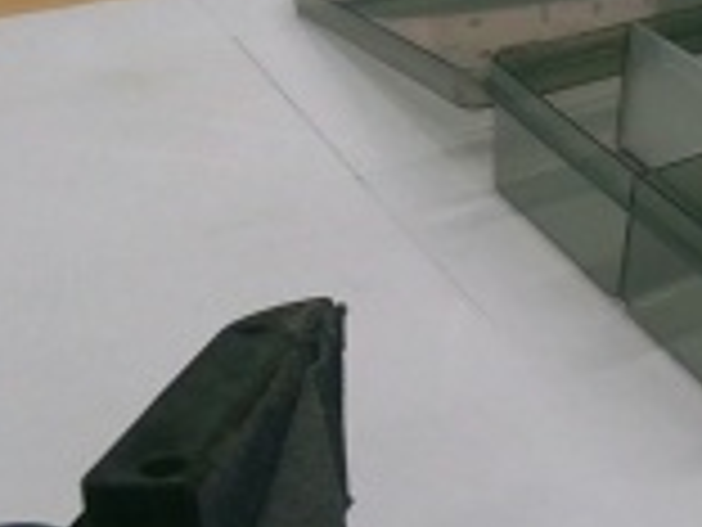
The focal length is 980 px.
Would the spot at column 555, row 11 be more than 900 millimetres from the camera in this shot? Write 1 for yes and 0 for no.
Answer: 0
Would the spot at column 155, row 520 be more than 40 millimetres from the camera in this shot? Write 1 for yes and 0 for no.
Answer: 1
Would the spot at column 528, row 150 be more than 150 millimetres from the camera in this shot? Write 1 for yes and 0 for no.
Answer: 1
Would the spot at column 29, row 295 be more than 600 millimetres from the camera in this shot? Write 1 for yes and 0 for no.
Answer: 0
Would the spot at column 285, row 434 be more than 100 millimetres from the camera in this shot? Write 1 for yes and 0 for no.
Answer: 0
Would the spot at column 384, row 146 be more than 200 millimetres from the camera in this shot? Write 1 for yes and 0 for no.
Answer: 1
